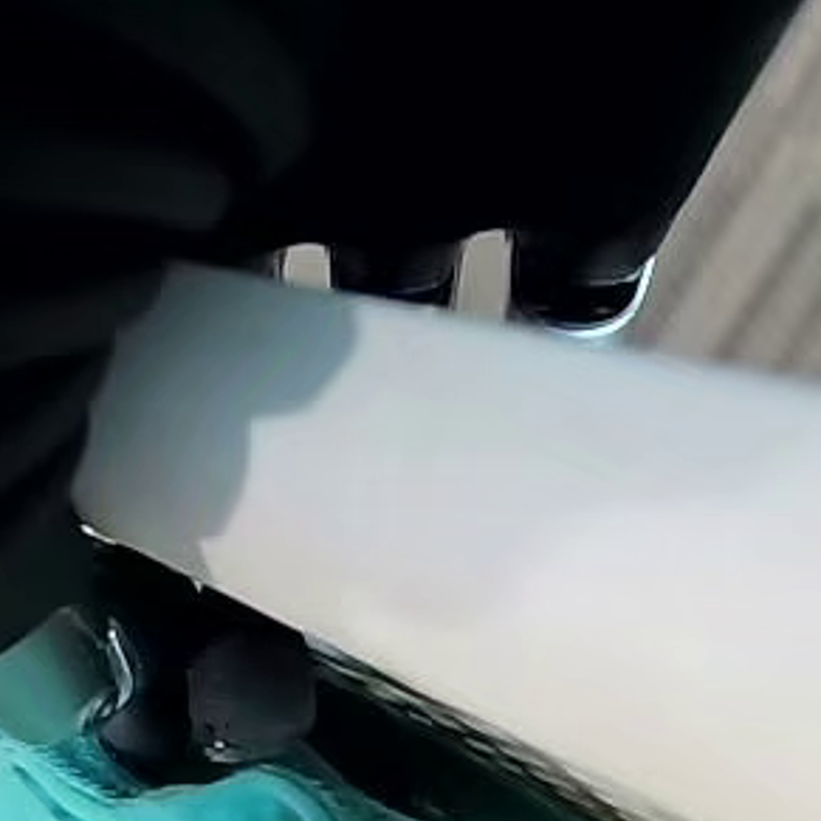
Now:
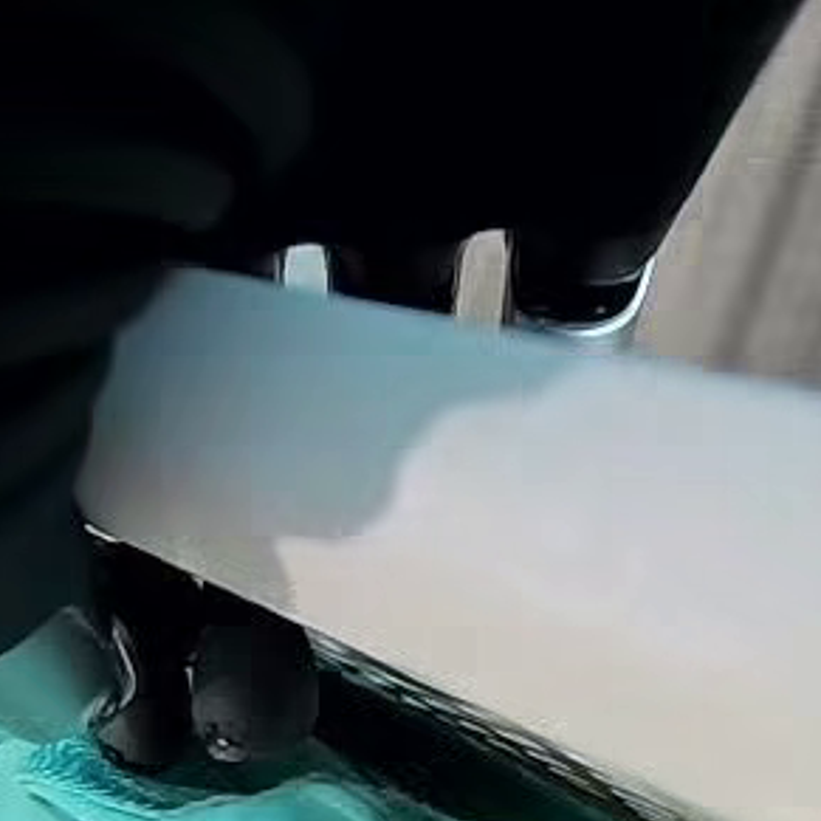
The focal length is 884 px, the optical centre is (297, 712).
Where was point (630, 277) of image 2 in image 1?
on the gripper
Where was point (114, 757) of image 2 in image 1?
on the gripper
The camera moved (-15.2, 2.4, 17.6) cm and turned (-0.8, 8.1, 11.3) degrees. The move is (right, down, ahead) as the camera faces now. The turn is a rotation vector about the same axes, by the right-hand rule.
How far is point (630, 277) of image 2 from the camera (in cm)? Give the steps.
Same point in image 1: it moves with the camera, so can't triangulate
Depth by eye ≈ 9.0 cm
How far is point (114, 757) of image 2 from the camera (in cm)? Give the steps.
Same point in image 1: it moves with the camera, so can't triangulate
Depth by eye ≈ 11.2 cm
